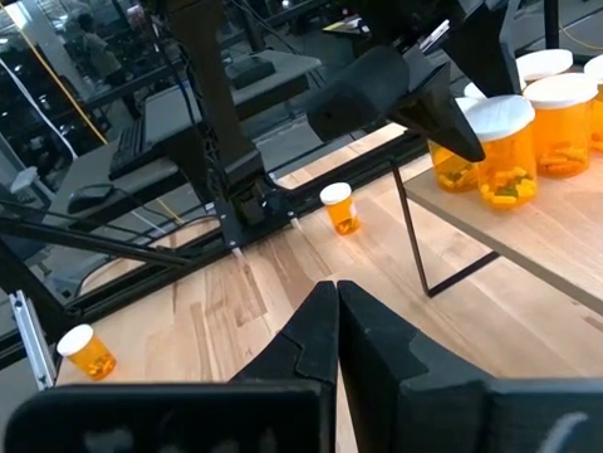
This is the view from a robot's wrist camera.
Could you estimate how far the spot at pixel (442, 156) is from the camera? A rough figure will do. about 33 centimeters
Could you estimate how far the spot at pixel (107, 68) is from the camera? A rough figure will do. about 336 centimeters
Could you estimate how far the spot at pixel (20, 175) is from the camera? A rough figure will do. about 241 centimeters
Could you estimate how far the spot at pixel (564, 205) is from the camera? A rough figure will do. about 28 centimeters
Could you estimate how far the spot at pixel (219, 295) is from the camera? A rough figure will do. about 60 centimeters
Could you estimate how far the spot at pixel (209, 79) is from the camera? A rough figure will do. about 51 centimeters
